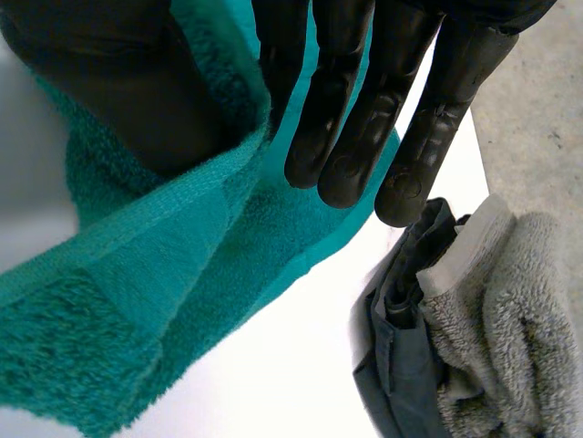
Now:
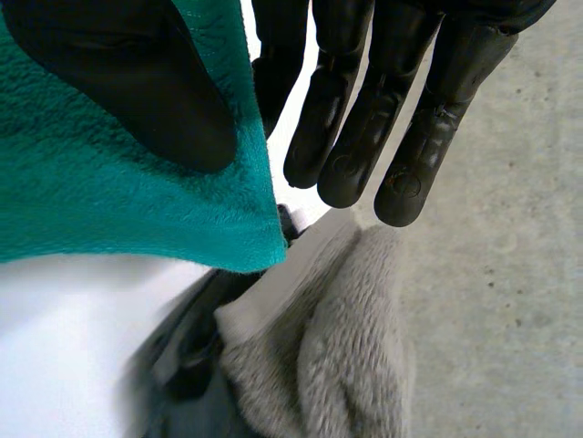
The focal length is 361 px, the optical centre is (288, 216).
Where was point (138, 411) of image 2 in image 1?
[358, 342]
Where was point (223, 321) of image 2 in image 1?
[425, 280]
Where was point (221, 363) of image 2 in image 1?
[421, 310]
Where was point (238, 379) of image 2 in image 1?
[436, 320]
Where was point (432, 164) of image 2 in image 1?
on the gripper
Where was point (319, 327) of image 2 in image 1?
[500, 284]
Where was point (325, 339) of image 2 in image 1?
[509, 290]
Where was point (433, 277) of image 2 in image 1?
out of view
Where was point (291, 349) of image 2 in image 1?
[475, 302]
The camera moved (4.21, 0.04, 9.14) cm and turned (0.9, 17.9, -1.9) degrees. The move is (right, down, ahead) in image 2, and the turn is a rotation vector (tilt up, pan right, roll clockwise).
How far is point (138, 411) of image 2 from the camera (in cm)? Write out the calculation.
In image 1: (358, 342)
Lens distortion: small
Corrected for the turn = (358, 342) rotated by (-0.9, -17.9, 1.9) degrees = (240, 348)
Shift in x = 240 - 138 = 102 px
Pixels from centre = 240 - 288 = -48 px
Depth = (focal length * move right - pixels from centre * move ahead) / shift = (361 * 4.21 - (-48) * 9.14) / 102 = (1519.81 - (-438.72)) / 102 = 1958.53 / 102 = 19.2 cm
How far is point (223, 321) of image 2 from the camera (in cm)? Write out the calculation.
In image 1: (425, 280)
Lens distortion: small
Corrected for the turn = (425, 280) rotated by (-0.9, -17.9, 1.9) degrees = (304, 284)
Shift in x = 304 - 223 = 81 px
Pixels from centre = 304 - 288 = 16 px
Depth = (focal length * move right - pixels from centre * move ahead) / shift = (361 * 4.21 - 16 * 9.14) / 81 = (1519.81 - 146.24) / 81 = 1373.57 / 81 = 17.0 cm
